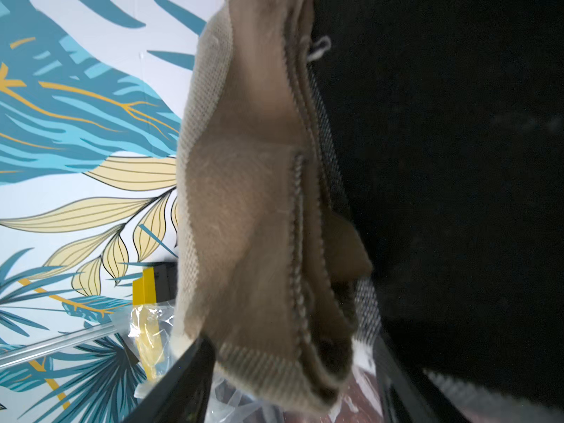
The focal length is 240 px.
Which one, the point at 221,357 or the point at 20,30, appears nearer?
the point at 221,357

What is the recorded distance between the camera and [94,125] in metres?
0.334

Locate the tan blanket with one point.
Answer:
[251, 219]

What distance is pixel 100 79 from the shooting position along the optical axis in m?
0.294

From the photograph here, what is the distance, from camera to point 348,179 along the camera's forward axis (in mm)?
102

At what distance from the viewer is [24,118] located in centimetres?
30.0

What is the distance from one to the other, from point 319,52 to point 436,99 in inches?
2.60

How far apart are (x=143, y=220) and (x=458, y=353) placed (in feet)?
1.840

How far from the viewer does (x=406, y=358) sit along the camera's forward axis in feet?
0.251

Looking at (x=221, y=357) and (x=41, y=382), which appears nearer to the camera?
(x=221, y=357)

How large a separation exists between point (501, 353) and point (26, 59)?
42.4cm

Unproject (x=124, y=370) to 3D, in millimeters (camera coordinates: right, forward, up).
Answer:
(-508, 798, -481)

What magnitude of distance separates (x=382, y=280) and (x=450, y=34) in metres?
0.075

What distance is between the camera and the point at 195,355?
3.21 inches

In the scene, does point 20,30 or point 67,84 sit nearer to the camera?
point 20,30

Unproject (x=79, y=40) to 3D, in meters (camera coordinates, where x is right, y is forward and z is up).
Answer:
(-0.216, 0.261, 0.171)

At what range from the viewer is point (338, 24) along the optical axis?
99 mm

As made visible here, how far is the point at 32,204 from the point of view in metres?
0.397
